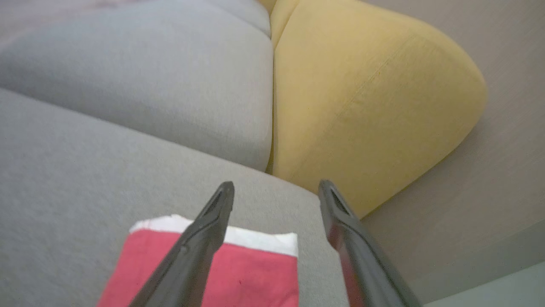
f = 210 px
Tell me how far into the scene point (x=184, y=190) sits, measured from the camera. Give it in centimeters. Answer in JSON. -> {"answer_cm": 28.5}
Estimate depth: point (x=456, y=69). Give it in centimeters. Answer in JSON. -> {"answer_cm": 36.1}
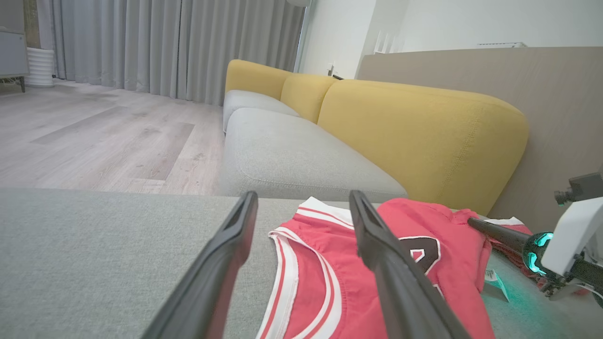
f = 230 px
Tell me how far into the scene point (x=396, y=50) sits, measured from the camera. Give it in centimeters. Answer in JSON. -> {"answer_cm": 175.3}
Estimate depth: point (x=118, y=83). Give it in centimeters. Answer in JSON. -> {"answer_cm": 280.7}
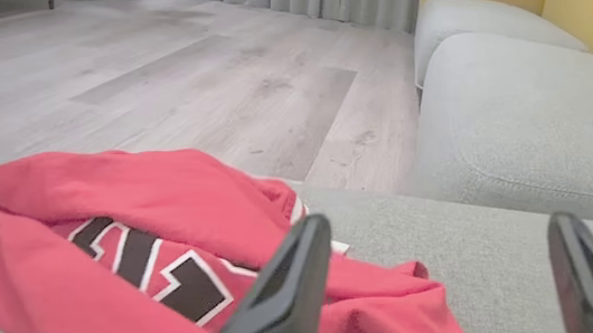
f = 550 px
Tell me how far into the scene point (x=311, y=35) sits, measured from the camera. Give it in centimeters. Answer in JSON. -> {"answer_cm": 298.9}
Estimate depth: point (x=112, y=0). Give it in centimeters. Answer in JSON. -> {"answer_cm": 321.6}
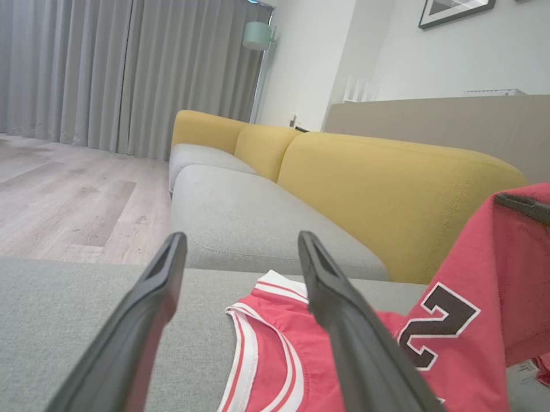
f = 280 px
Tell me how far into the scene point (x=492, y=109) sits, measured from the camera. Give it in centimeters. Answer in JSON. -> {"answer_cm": 100.6}
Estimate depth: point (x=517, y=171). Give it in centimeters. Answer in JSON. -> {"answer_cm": 80.7}
